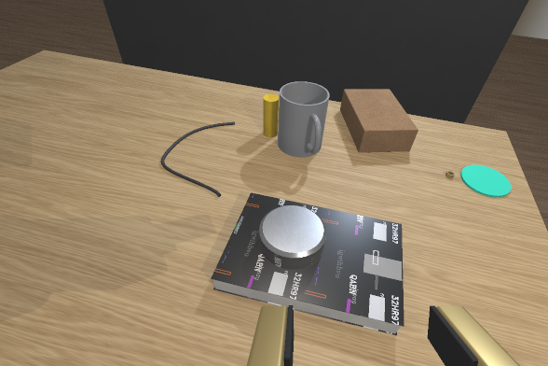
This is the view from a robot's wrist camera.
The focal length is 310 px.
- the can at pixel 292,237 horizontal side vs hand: left
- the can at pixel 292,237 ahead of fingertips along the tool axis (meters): 0.230
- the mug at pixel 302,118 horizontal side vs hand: left
